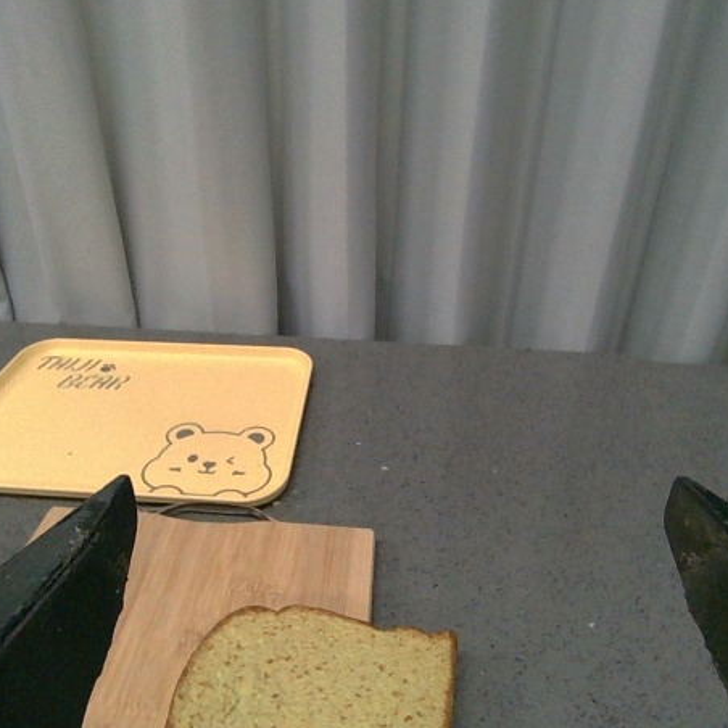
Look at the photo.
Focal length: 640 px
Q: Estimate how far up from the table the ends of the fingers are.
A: 29 centimetres
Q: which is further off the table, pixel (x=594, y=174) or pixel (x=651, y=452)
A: pixel (x=594, y=174)
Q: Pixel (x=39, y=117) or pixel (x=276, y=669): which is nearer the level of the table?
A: pixel (x=276, y=669)
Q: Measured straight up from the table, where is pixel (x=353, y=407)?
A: 0 centimetres
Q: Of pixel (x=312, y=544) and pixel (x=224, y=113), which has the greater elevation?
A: pixel (x=224, y=113)
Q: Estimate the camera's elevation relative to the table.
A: 35 centimetres
